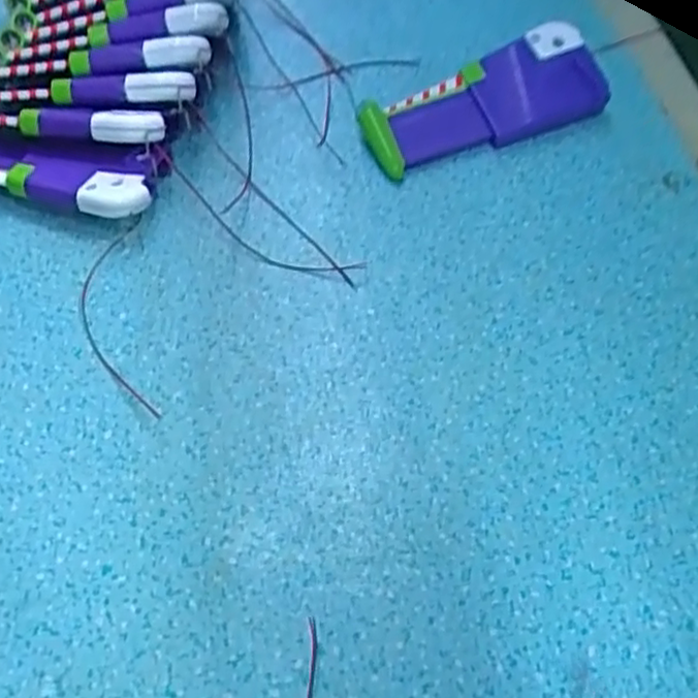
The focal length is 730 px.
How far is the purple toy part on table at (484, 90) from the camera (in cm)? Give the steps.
Edges: (370, 152), (593, 55)
Physical size ≈ 11.9 cm
Size in pixels = √((593 - 370)² + (152 - 55)²) = 243 px
Distance = focal length × physical size / size in pixels = 730 × 11.9 / 243 = 35.7 cm
